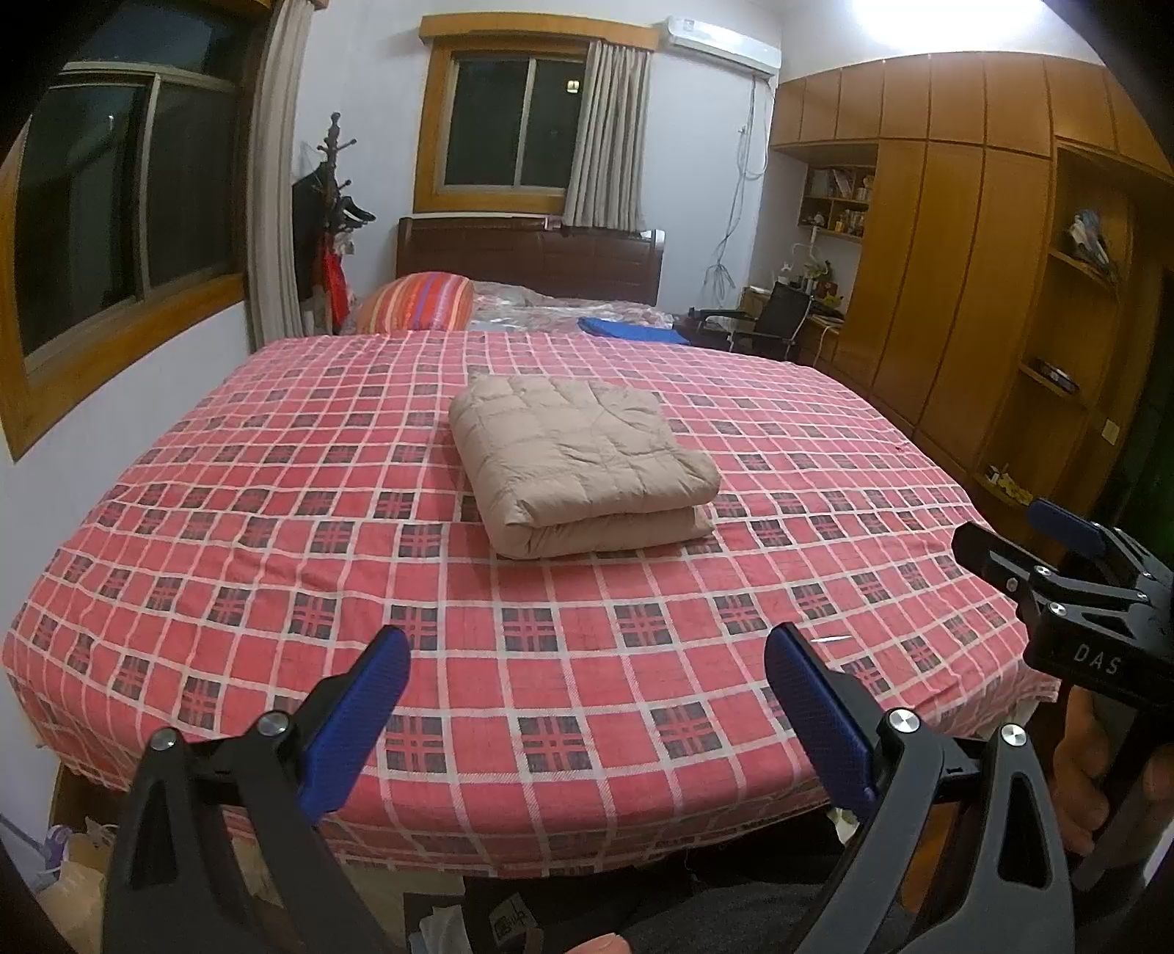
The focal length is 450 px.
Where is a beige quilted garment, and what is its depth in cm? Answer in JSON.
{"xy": [580, 464], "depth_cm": 40.2}
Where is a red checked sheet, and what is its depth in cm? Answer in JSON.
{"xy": [587, 660], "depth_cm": 32.8}
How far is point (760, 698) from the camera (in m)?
0.311
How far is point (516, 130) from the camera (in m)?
2.178
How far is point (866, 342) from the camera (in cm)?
189.1
